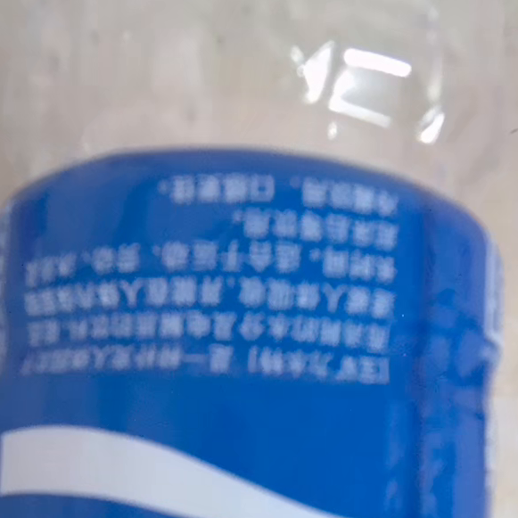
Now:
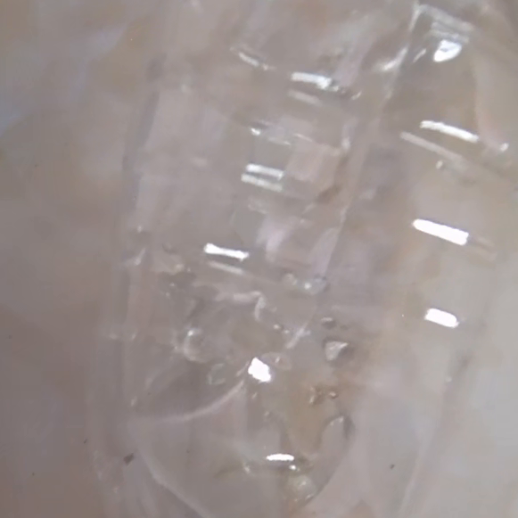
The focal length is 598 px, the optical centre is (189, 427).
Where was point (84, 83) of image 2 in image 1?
out of view
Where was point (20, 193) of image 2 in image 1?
out of view
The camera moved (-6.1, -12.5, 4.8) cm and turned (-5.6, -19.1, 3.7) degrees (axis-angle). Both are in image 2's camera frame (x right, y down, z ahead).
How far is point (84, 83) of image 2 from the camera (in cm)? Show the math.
In image 1: out of view, so can't triangulate
Depth ~ 11.7 cm
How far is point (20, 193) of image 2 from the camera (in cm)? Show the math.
In image 1: out of view, so can't triangulate
Depth ~ 11.7 cm
